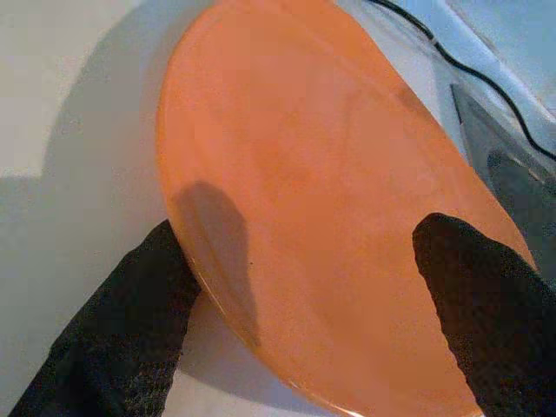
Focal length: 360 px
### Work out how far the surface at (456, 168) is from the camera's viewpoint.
Around 0.232 m.

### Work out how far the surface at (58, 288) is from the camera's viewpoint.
Around 0.084 m.

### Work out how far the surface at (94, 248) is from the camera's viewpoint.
Around 0.092 m.

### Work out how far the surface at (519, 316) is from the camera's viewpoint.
Around 0.064 m.

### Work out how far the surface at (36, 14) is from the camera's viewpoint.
Around 0.116 m.

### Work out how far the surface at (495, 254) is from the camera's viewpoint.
Around 0.075 m.

